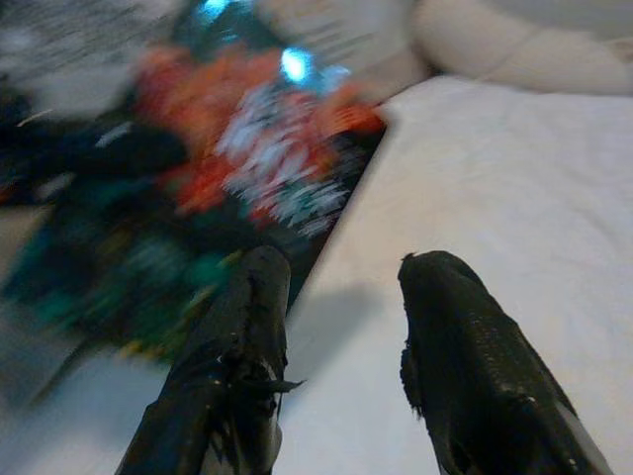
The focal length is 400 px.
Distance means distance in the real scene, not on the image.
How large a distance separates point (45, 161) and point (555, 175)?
23.22 inches

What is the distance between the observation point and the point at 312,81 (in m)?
0.247

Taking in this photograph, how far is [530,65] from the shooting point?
0.866m

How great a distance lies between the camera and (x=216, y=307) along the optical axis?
75 mm

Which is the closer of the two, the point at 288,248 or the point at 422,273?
the point at 422,273

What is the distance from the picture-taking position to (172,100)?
8.75 inches

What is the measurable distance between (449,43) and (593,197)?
0.560 meters

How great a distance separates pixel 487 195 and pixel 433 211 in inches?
3.31

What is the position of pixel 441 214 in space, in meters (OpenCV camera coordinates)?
(0.154, -0.027, 0.490)

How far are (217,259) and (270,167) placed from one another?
2.48 inches

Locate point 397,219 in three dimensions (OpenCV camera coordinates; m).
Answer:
(0.098, -0.020, 0.483)

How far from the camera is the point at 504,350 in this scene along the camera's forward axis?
6.3 cm

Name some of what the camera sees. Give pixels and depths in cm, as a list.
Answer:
- blurred book cover (209, 189): 23.3 cm

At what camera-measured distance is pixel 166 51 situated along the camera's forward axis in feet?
0.720

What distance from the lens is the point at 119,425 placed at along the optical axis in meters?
0.280

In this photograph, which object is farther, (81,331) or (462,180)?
(462,180)

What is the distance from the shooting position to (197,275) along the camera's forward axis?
234 millimetres

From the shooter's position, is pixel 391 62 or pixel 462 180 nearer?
pixel 462 180
